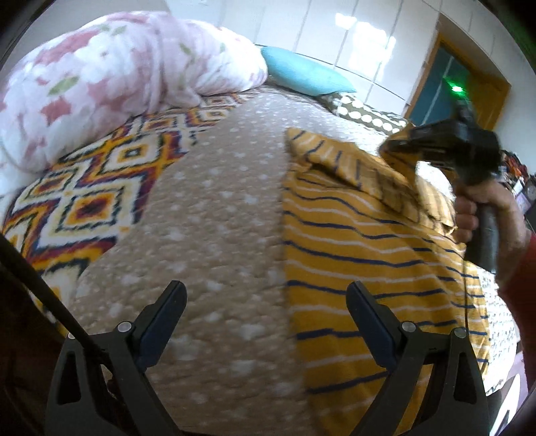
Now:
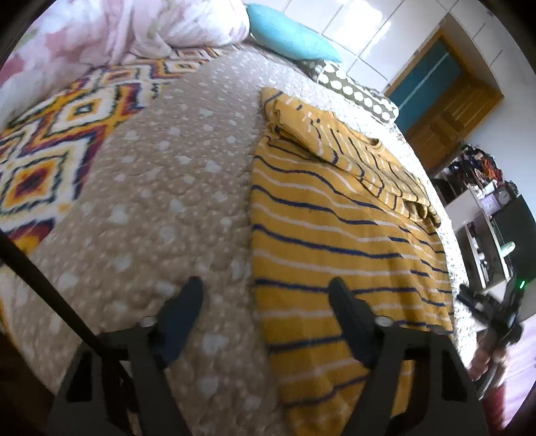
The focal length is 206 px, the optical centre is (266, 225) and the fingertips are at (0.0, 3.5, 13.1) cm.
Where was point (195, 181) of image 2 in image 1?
[236, 211]
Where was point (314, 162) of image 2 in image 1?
[336, 189]
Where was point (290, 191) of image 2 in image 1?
[316, 214]
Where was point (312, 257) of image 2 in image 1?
[337, 266]
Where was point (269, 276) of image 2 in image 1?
[299, 280]
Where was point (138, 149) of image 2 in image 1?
[186, 186]
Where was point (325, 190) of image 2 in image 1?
[348, 212]
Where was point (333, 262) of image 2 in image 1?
[357, 271]
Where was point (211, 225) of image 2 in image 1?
[250, 243]
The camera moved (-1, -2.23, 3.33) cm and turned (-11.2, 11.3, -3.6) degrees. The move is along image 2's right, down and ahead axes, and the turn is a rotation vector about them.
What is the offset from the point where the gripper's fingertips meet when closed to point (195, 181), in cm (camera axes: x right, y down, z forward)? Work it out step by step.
Same point in image 1: (236, 211)
Lens distortion: too large to triangulate
Depth ≈ 16.6 cm
Right of the camera ≈ -6.1 cm
Down from the camera ≈ -3.7 cm
From the fingertips = (right, down, depth) - fingertips = (-6.1, -3.7, 16.6) - (0.0, 3.5, 13.1) = (-6.1, -7.2, 3.5) cm
Is that point where the fingertips would close? no
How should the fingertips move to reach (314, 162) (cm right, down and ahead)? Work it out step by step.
Same point in image 1: (336, 189)
Lens distortion: too large to triangulate
Depth ≈ 23.5 cm
Right of the camera ≈ 5.7 cm
Down from the camera ≈ -7.5 cm
From the fingertips = (right, down, depth) - fingertips = (5.7, -7.5, 23.5) - (0.0, 3.5, 13.1) = (5.7, -11.0, 10.4) cm
Is that point where the fingertips would close? no
